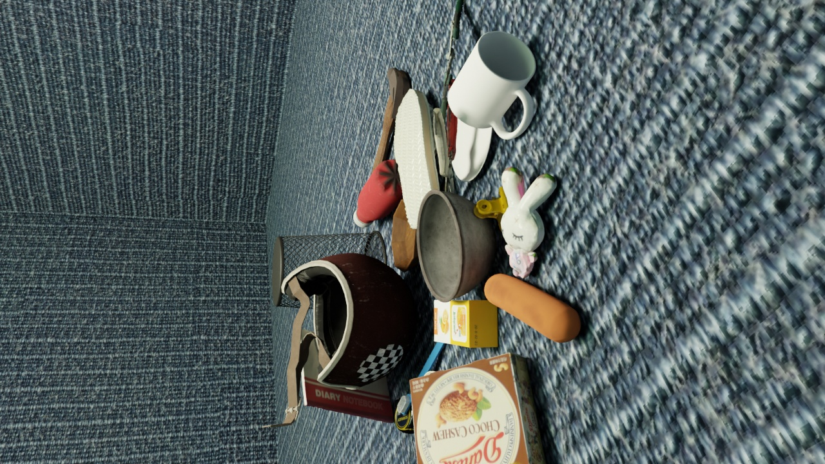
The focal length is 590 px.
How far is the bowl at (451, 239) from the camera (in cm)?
76.8
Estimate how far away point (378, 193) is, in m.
1.115
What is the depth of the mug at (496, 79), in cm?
70.2
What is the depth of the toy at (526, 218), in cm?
65.8
